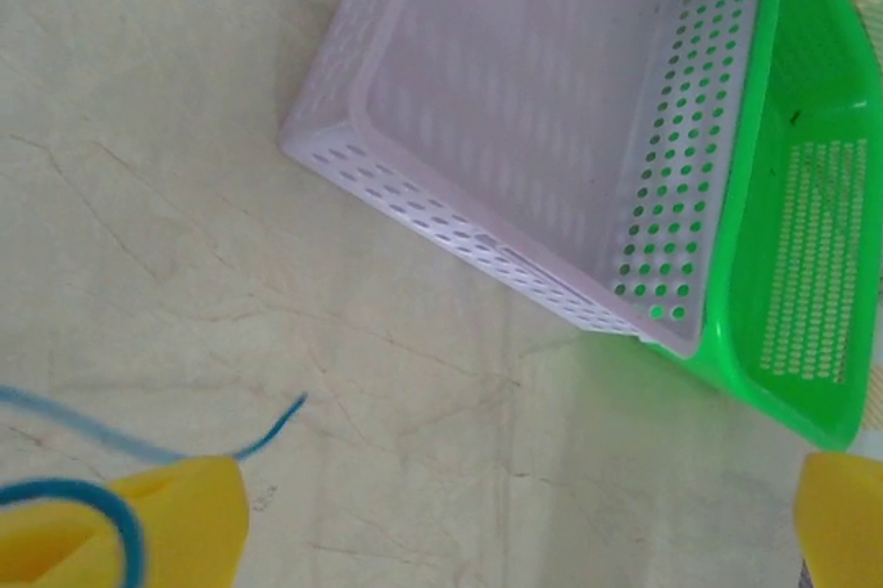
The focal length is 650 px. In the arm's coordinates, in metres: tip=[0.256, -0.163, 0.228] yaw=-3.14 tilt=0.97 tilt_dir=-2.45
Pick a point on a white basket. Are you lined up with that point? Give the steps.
White basket: at (529, 71)
Where the gripper would land if it went straight down: (91, 384)
Gap right in the image ≈ 0.226 m
Gap up in the image ≈ 0.176 m
Image right, in the arm's axes = (cos(yaw), sin(yaw)) = (cos(-3.14), sin(-3.14)) = (-1.000, -0.002)
Image up, in the arm's axes = (-sin(yaw), cos(yaw)) = (0.002, -1.000)
Move = gap right * image right + gap up * image up = 0.226 * (-1.000, -0.002) + 0.176 * (0.002, -1.000) = (-0.226, -0.176) m
Goal = tip + move = (0.256, -0.163) + (-0.226, -0.176) = (0.030, -0.339) m
Length of the move = sqrt((-0.226)^2 + (-0.176)^2) = 0.286 m
Lined up (within 0.02 m)? 0.286 >= 0.02, so no
